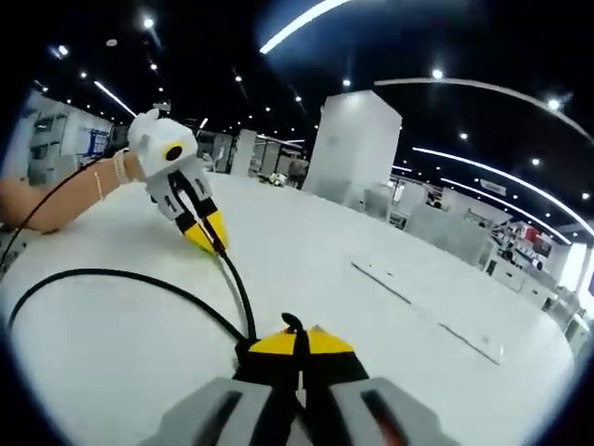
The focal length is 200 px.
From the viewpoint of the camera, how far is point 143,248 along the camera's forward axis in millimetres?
193

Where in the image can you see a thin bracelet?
[120,165]

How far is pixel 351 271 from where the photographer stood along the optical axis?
0.939 feet

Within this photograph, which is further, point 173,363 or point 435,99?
point 435,99

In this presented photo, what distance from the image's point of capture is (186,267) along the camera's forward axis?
0.629 ft

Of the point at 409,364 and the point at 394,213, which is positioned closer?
the point at 409,364

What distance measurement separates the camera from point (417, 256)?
461 mm

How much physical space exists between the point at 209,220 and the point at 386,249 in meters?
0.403

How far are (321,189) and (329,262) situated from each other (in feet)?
9.595

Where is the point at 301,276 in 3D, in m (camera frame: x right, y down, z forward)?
(0.002, 0.049, 0.240)

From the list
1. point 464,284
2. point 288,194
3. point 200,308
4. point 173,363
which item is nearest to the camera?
point 173,363

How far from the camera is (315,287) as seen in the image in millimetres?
223

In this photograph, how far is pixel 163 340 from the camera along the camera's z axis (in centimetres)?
9.8

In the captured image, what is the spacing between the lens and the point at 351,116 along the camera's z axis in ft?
8.339

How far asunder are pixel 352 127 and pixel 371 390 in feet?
10.278

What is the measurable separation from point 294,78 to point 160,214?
3.904m

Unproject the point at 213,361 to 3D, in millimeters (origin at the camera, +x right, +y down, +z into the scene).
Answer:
(-56, 82, 100)

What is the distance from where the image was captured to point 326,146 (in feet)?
9.831
